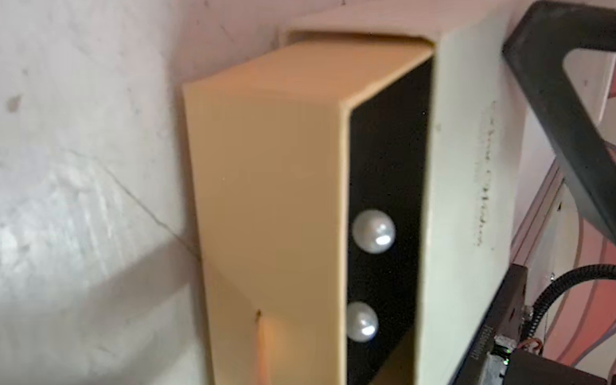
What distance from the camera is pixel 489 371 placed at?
34.9 centimetres

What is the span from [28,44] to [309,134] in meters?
0.043

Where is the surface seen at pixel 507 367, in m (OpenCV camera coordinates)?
(0.113, 0.096, 0.353)

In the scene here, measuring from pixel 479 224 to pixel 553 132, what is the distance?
0.110ft

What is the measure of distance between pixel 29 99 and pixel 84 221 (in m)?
0.022

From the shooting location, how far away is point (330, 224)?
87mm

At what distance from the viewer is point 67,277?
0.081 m

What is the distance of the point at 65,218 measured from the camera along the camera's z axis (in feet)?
0.258

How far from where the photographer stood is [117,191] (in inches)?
3.43

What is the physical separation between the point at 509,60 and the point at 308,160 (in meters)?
0.094

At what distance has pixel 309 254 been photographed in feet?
0.300

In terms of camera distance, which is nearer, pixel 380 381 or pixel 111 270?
pixel 111 270

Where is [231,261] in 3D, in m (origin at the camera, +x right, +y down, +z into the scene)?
(-0.015, 0.012, 0.102)

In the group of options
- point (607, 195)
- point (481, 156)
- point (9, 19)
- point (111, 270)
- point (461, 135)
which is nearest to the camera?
point (9, 19)

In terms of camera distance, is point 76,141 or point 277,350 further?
point 277,350

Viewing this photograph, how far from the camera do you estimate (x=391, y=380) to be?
0.151m

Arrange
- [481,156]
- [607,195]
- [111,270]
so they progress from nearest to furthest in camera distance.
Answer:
[111,270] < [481,156] < [607,195]

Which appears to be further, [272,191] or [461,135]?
[461,135]

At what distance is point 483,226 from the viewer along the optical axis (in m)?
0.165

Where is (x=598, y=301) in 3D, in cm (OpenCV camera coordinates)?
(30.0, 10.6, 65.4)

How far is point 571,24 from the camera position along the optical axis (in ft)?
0.504

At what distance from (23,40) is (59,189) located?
0.86 inches

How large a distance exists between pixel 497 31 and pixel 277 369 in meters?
0.094
